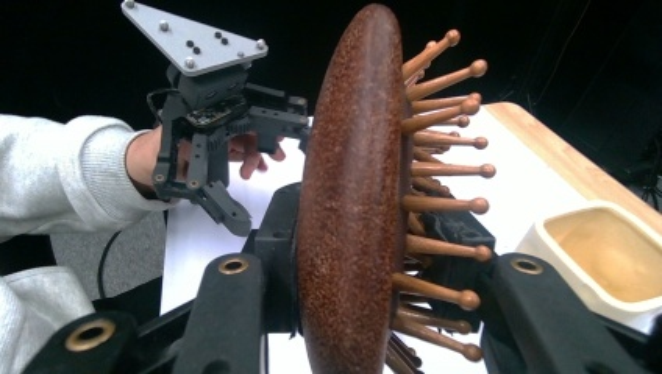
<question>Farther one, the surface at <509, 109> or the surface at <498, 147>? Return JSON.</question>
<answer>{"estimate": "surface at <509, 109>"}</answer>
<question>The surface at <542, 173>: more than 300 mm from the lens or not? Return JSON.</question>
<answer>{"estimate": true}</answer>
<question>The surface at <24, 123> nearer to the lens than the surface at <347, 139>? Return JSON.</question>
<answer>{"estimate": false}</answer>
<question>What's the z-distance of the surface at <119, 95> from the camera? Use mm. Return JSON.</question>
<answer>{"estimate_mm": 872}</answer>
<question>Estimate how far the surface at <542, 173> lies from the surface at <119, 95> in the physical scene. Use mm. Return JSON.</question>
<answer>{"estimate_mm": 955}</answer>
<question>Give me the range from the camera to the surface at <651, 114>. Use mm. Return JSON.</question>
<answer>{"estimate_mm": 1212}</answer>
